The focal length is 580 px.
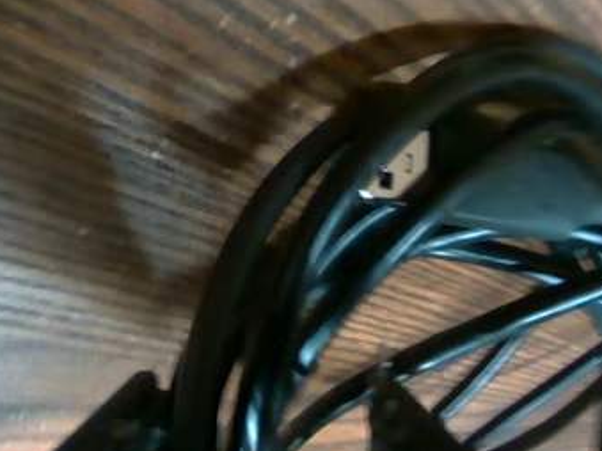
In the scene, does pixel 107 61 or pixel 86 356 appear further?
pixel 86 356

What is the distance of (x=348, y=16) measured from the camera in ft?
0.242

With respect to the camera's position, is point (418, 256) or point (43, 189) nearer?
point (43, 189)

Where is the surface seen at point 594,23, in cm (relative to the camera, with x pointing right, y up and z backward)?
(4.6, 3.1, -9.0)

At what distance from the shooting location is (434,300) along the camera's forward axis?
0.131 meters

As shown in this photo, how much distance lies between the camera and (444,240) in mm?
101

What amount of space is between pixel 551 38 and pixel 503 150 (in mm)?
19

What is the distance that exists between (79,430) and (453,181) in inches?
2.47

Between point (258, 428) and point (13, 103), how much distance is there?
57 mm

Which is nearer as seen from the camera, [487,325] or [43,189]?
[43,189]

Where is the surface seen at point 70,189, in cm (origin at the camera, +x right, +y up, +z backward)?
(-3.1, 0.5, -7.6)

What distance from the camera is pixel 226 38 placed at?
7.0cm

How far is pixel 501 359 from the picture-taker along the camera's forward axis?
0.517ft

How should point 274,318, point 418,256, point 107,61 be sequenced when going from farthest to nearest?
point 418,256, point 274,318, point 107,61

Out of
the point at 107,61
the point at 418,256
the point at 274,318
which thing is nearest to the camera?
the point at 107,61

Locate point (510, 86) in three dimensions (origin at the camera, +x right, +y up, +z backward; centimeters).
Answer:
(3.1, 2.1, -8.6)

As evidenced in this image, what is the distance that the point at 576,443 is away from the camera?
237mm

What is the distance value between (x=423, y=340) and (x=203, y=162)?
0.266 ft

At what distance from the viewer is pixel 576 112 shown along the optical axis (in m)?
0.095

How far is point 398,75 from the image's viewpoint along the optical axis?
8.3 centimetres

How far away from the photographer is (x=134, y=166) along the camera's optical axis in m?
0.077

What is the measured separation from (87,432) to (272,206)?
3.8cm
